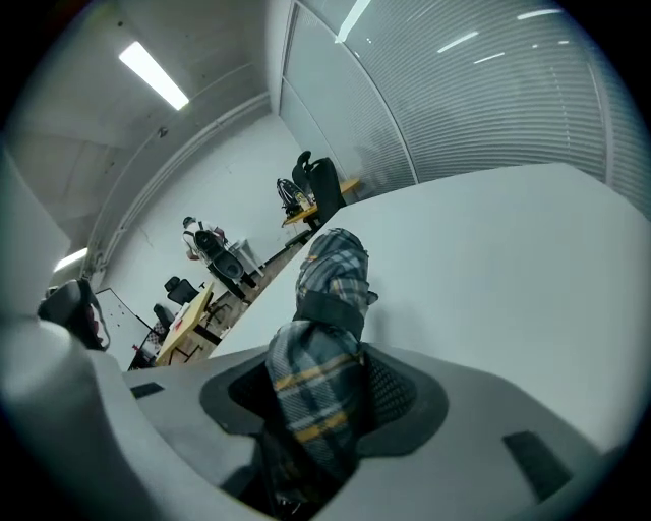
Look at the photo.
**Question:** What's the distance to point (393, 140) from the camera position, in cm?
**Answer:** 84.1 cm

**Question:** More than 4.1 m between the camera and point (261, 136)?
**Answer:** no

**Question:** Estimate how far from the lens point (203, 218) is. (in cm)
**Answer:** 234.2 cm

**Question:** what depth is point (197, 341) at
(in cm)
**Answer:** 210.8 cm

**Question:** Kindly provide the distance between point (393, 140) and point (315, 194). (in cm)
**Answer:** 66.5 cm

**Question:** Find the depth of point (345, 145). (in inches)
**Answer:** 51.4 in

